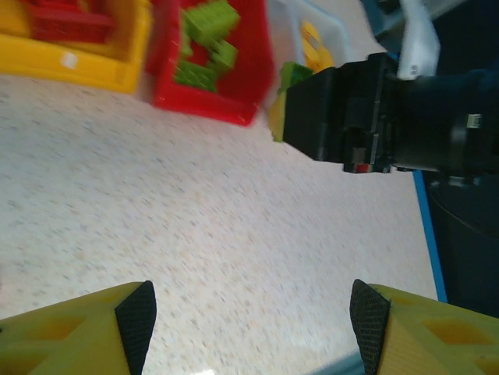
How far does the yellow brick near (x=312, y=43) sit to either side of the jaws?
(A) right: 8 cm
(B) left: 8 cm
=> A
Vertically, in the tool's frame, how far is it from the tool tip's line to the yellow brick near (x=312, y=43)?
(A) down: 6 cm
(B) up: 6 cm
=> B
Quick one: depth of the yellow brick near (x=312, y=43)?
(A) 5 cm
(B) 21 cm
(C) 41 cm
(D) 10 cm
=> C
